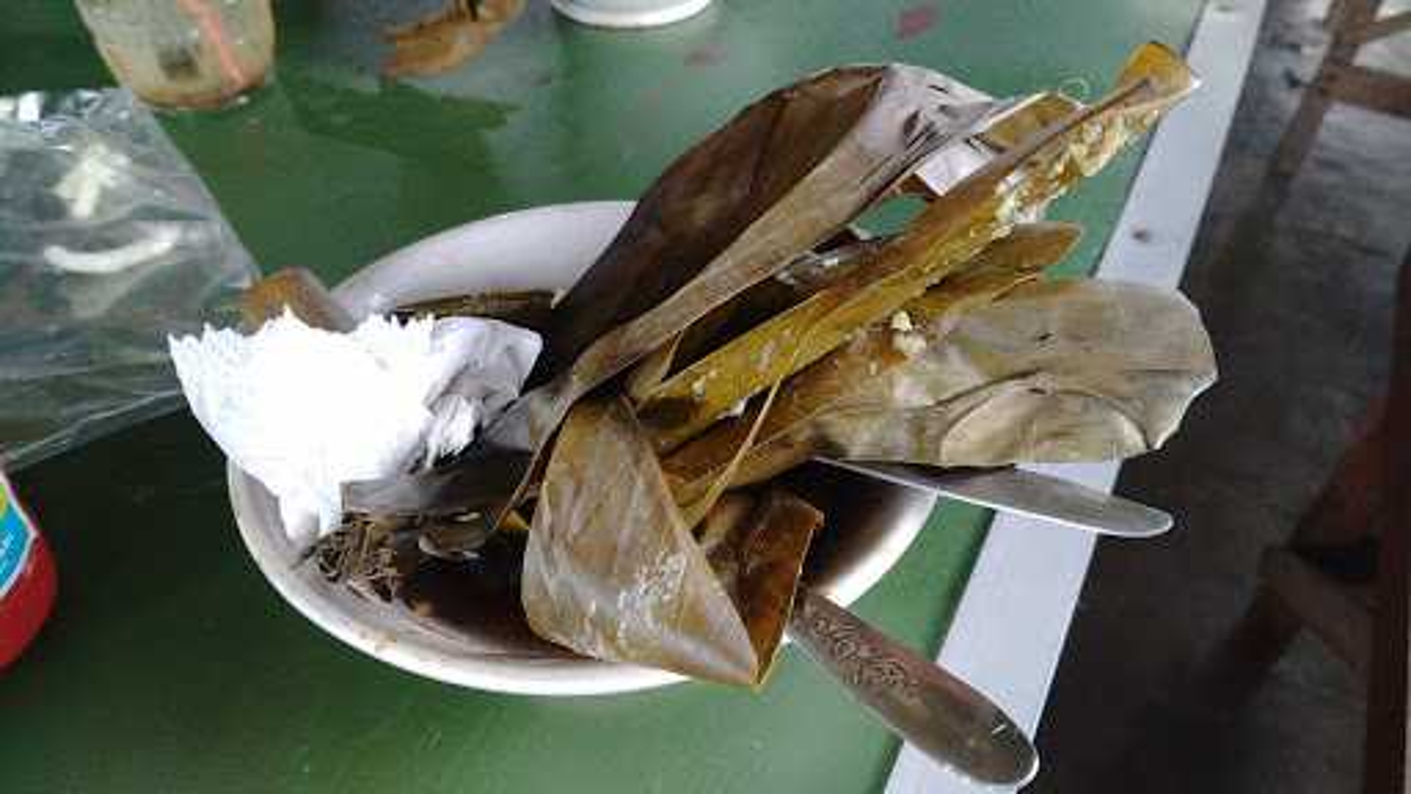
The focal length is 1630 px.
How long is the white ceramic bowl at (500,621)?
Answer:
That's around 17.3 centimeters.
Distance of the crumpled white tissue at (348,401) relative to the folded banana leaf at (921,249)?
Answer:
It's about 14.5 centimeters.
